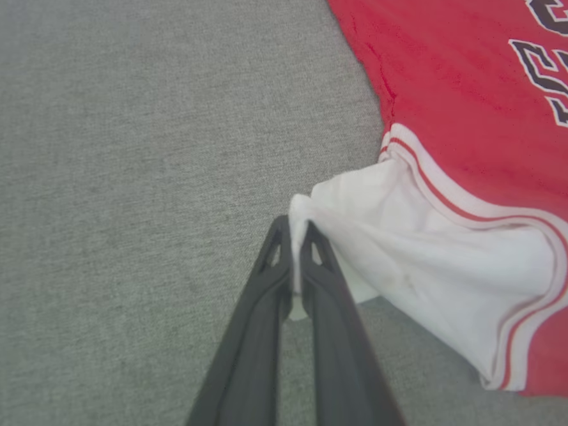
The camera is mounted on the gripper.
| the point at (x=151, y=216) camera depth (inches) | 6.1 |
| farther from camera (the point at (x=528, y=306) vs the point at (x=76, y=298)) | point at (x=76, y=298) |
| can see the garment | yes |
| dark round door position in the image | no dark round door in view |
